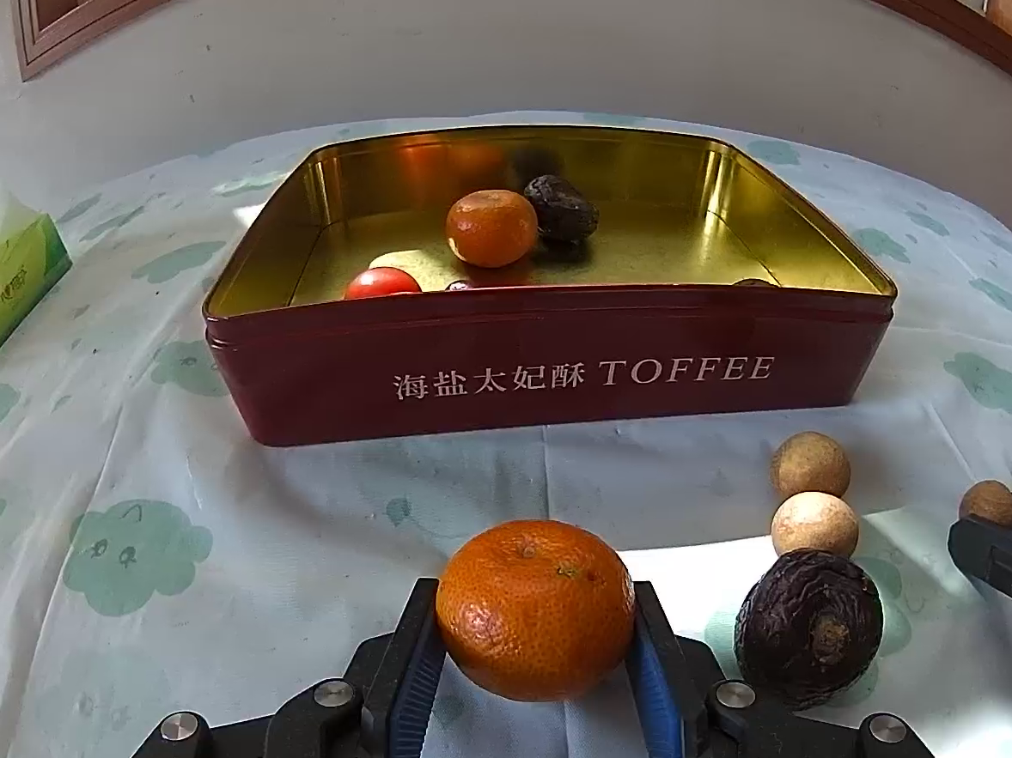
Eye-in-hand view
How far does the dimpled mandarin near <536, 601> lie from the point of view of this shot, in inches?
approximately 3.7 in
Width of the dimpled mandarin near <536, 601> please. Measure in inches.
approximately 1.6 in
